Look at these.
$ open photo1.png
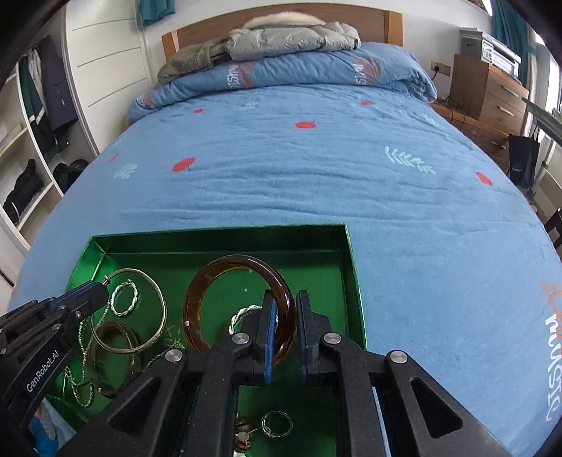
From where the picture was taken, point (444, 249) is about 18.6cm away.
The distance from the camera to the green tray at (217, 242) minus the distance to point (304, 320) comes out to 10.5cm.
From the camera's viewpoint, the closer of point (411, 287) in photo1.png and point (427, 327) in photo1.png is point (427, 327) in photo1.png.
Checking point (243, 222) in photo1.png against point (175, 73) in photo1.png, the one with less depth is point (243, 222) in photo1.png.
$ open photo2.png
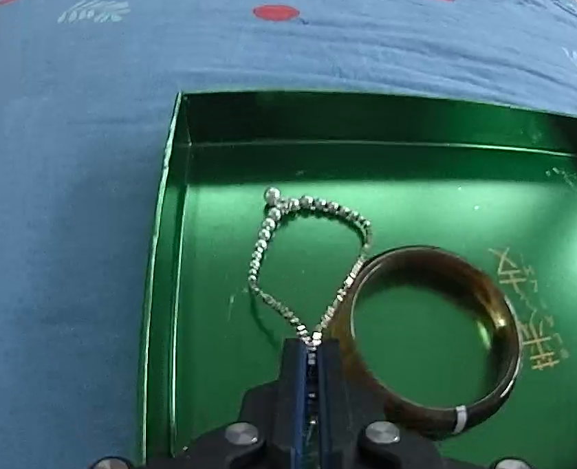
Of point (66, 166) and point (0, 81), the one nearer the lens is point (66, 166).
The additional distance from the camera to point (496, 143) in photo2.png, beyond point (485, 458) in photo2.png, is 10.7cm.
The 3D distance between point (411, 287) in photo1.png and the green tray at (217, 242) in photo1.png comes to 17.8cm.
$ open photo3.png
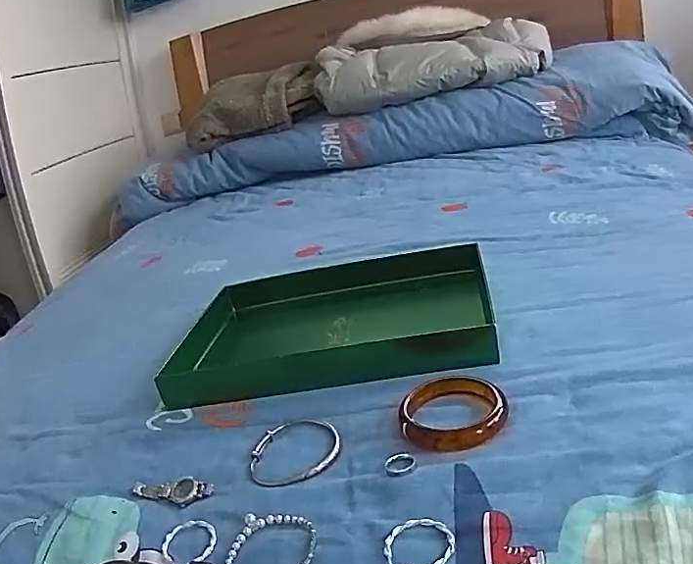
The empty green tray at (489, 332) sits 45.8cm from the camera.
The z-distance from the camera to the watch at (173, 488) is 41.7cm.
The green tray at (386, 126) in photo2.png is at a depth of 21.6cm.
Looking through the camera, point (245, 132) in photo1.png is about 40.1cm away.
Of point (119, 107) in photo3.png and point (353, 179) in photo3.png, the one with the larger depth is point (119, 107) in photo3.png.
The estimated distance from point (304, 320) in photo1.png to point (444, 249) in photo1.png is 19.2cm.
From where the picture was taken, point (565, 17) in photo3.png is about 171.1cm away.
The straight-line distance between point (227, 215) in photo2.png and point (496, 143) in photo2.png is 16.5cm.
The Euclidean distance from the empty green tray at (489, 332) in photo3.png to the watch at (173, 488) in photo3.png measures 26.9cm.
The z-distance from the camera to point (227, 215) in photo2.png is 18.6cm.
